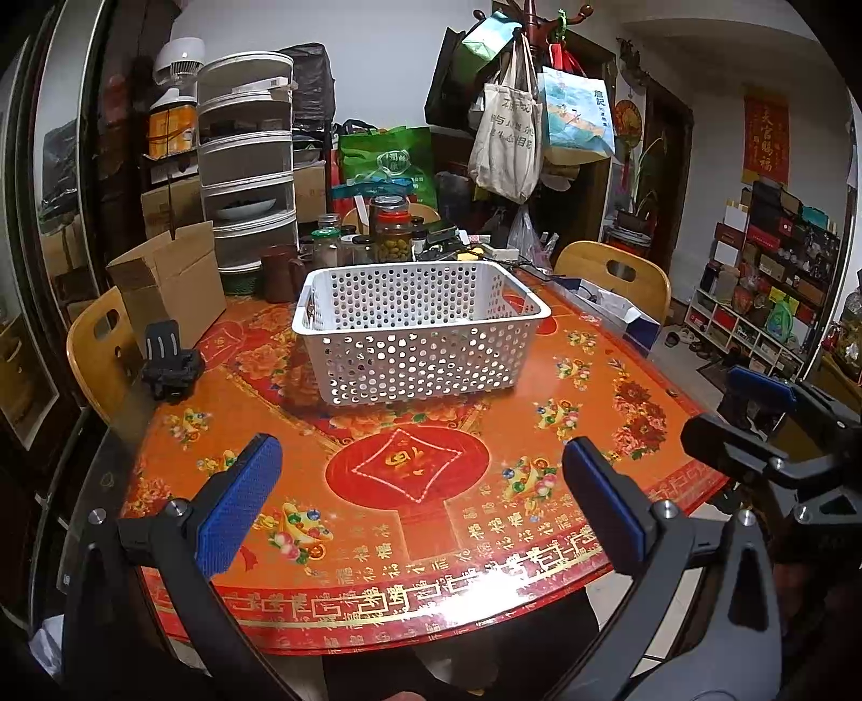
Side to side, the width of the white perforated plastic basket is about 28 centimeters.
